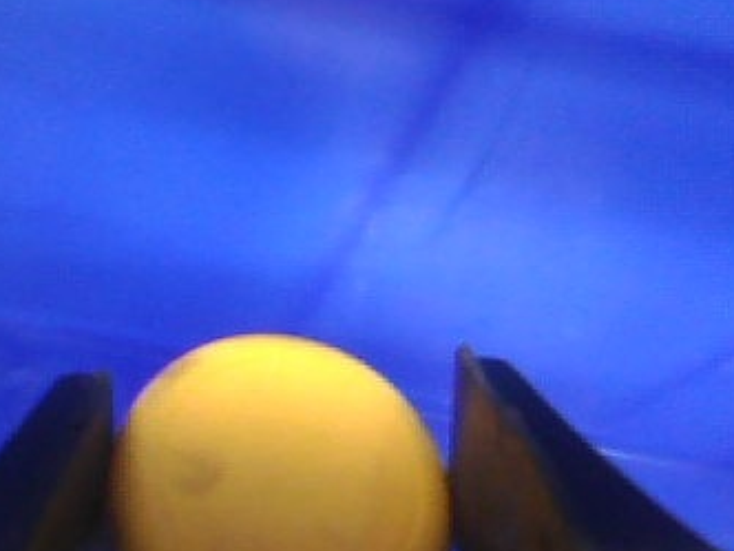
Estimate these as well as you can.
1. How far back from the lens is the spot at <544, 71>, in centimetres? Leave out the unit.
10.6
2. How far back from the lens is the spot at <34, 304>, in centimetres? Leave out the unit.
18.1
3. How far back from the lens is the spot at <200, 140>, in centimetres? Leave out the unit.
12.5
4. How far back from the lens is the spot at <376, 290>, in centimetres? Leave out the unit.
15.7
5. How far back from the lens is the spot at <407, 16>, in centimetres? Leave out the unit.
10.0
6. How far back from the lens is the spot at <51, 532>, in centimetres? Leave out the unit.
8.6
